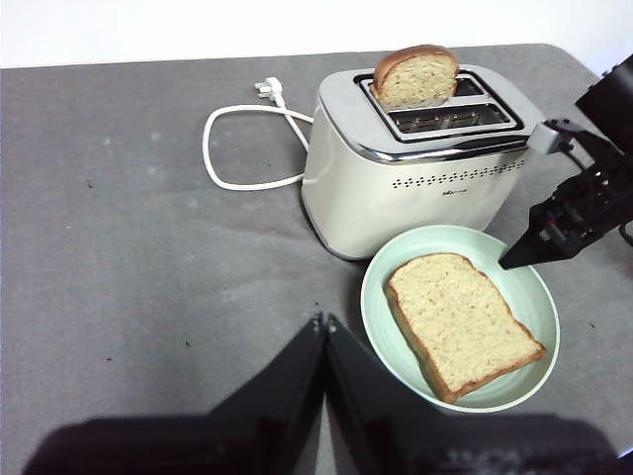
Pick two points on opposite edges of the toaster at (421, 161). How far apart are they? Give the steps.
Real size ≈ 24.9 cm
Edge pixels: (305, 167), (528, 156)
Apparent size = √((528 - 305)² + (167 - 156)²) = 223 px
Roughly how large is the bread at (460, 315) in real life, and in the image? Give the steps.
Real size ≈ 14.8 cm
Edge pixels: (429, 255), (493, 378)
Apparent size = √((493 - 429)² + (378 - 255)²) = 139 px
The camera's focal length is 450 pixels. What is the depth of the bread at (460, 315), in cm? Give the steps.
Depth = focal length × real size / apparent size = 450 × 14.8 / 139 = 47.9 cm
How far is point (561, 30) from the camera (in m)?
1.065
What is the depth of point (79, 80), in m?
0.698
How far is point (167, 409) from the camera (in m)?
0.418
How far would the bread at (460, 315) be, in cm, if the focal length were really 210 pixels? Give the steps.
Depth = focal length × real size / apparent size = 210 × 14.8 / 139 = 22.4 cm
